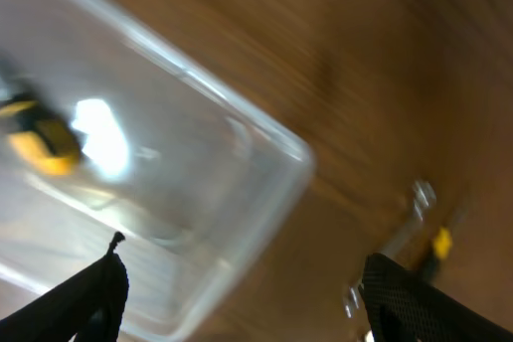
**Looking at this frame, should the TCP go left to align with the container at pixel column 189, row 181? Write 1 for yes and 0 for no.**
1

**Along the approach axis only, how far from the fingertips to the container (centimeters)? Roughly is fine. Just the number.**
21

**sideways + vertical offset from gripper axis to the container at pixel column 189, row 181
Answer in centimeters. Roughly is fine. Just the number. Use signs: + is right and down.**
[-5, 8]

